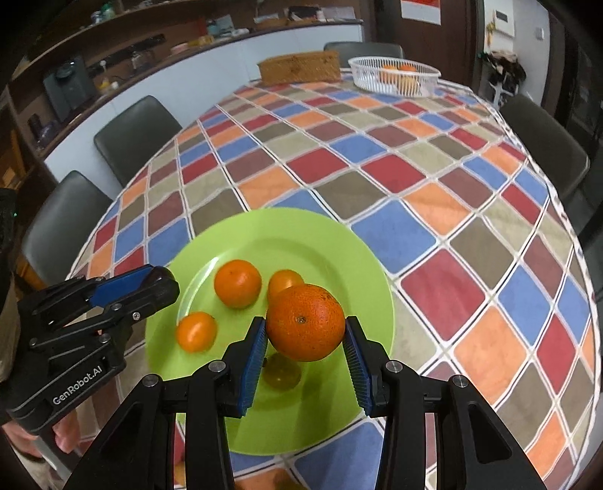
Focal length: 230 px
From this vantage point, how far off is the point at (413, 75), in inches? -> about 14.7 inches
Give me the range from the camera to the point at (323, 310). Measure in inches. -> about 4.0 inches
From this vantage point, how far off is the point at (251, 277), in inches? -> about 7.1 inches
